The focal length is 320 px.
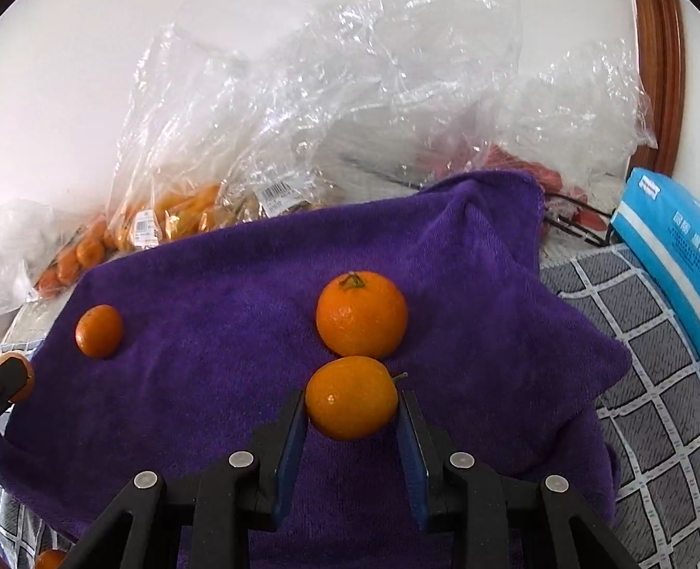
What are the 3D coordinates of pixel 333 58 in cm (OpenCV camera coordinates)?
(-1.1, -15.6, 18.1)

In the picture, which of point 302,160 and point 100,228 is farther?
point 100,228

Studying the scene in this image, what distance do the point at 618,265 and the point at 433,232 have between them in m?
0.135

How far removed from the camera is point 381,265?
7.96 inches

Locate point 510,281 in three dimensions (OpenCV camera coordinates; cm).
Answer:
(7.7, -0.3, 14.2)

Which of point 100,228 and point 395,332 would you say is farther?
point 100,228

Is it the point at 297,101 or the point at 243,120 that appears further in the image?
the point at 243,120

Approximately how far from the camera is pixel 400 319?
5.64 inches

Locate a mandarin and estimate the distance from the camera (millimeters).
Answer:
[360,313], 139 millimeters

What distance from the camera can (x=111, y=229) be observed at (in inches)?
11.89

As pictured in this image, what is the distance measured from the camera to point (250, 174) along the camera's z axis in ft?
0.778

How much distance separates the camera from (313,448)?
0.408ft

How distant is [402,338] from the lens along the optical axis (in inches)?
5.79

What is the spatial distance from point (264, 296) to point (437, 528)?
0.168 m

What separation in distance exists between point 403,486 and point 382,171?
0.212 metres

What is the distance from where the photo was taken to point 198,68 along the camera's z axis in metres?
0.224

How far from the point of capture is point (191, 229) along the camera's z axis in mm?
271

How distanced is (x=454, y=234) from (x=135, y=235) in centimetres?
31.7
